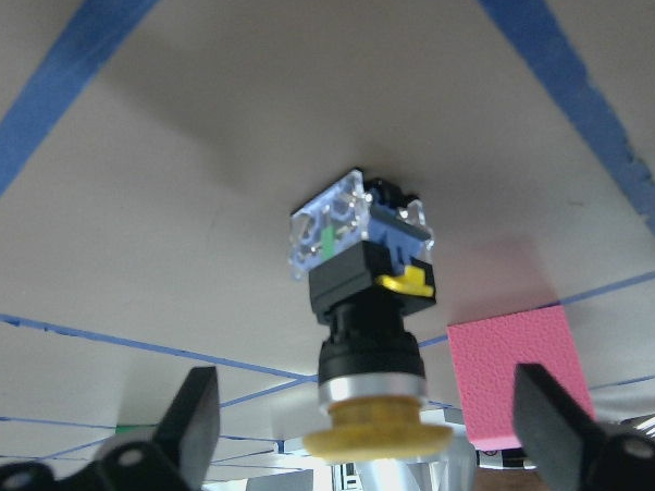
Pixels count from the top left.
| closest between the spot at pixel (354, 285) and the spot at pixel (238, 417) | The spot at pixel (354, 285) |
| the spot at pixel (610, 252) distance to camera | 0.208 meters |
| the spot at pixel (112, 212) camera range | 0.159 meters |
